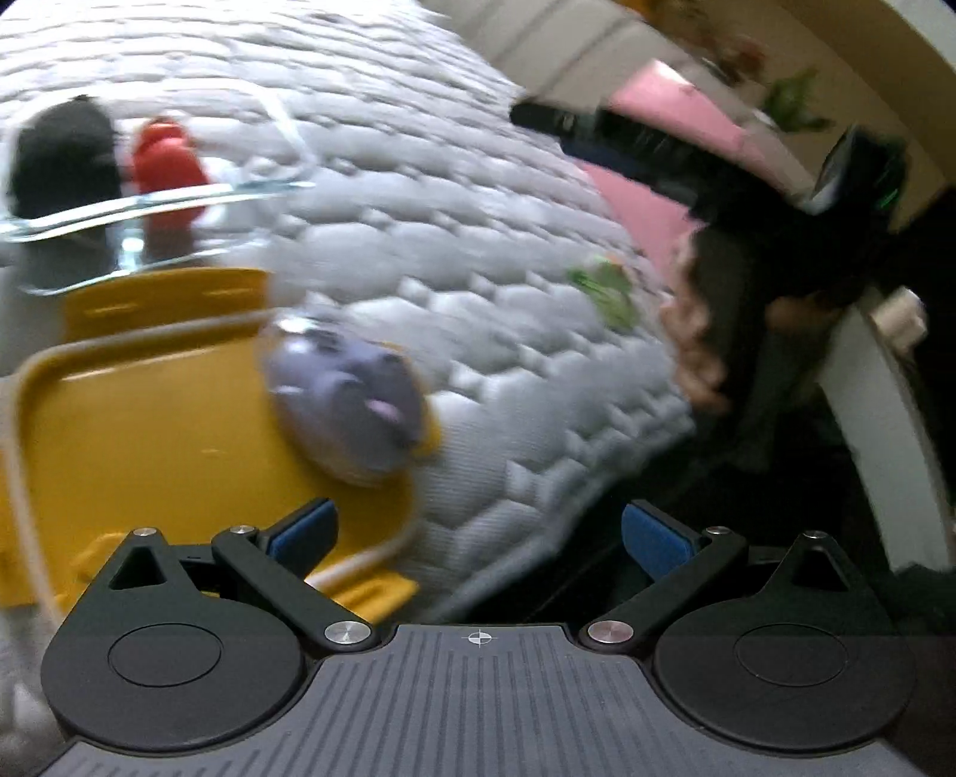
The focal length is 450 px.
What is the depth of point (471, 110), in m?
0.573
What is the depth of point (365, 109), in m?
0.392
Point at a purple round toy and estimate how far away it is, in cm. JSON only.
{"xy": [352, 395], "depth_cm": 18.1}
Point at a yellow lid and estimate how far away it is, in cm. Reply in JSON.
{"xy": [149, 431], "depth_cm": 14.9}
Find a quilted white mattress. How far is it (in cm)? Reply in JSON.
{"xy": [478, 287], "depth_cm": 34.2}
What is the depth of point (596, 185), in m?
0.699
